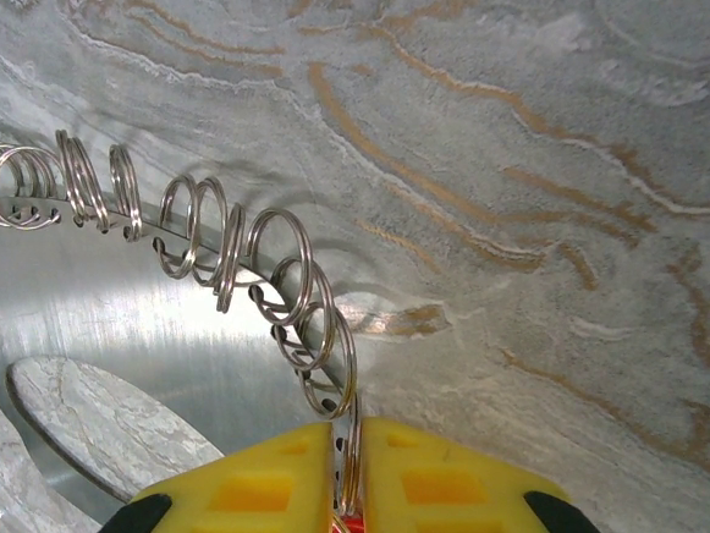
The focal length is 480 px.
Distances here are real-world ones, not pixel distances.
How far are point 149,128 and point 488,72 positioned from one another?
76mm

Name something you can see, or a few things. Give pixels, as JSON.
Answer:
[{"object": "keyring", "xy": [98, 300]}]

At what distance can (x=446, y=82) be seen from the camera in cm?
7.6

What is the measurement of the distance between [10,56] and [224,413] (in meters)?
0.111

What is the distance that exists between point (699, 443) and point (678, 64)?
5.6cm

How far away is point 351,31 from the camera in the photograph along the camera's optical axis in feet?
0.265

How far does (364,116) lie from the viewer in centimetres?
8.4

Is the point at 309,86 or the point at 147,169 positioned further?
the point at 147,169

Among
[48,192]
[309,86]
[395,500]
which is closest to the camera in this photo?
[395,500]

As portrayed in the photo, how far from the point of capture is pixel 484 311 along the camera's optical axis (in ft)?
0.276

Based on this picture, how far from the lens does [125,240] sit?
0.122 m

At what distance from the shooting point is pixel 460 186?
80mm

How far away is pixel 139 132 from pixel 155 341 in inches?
2.17

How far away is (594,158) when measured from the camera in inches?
2.76

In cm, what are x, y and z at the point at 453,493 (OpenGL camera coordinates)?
(1.5, -3.5, -7.4)

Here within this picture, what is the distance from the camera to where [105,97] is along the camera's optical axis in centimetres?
11.2

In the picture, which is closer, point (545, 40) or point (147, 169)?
point (545, 40)

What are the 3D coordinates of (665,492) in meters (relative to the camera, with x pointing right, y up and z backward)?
(0.051, -0.037, -0.079)
